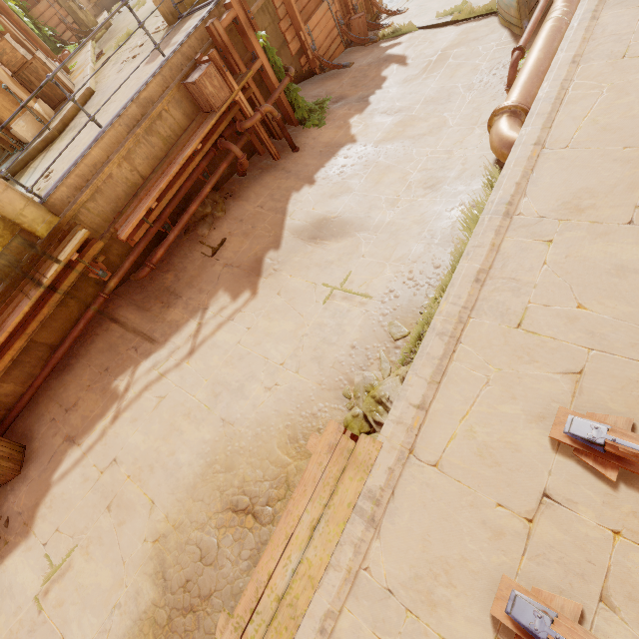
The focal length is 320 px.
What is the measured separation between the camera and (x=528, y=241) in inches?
143

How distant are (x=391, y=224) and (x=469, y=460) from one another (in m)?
4.51

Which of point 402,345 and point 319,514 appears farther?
point 402,345

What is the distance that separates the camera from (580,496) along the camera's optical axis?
251 cm

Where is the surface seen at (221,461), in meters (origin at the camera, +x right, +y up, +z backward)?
(-1.38, -2.00, -4.49)

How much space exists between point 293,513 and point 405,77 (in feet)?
36.6

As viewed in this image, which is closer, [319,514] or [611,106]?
[319,514]

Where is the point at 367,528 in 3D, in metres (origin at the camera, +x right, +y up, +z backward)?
(0.46, -1.97, -3.01)

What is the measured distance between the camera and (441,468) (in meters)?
2.99

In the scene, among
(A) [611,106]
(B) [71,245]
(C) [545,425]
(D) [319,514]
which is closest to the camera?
(C) [545,425]

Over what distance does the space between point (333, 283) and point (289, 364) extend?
5.66ft

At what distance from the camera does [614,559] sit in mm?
2293

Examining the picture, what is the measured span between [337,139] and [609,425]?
27.2ft

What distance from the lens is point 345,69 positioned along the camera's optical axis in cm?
1070

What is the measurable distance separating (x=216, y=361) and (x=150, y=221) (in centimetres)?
349

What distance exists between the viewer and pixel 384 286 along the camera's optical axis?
5.31m

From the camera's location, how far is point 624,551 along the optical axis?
2.29 metres

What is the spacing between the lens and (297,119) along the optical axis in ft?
29.6

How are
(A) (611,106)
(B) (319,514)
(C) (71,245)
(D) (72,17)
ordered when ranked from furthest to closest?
(D) (72,17) → (C) (71,245) → (A) (611,106) → (B) (319,514)

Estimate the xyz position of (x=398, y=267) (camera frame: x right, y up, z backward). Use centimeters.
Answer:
(135, 89, -543)

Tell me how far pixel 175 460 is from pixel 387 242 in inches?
199

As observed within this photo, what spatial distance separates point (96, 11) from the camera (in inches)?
705

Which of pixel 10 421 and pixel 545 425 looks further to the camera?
pixel 10 421
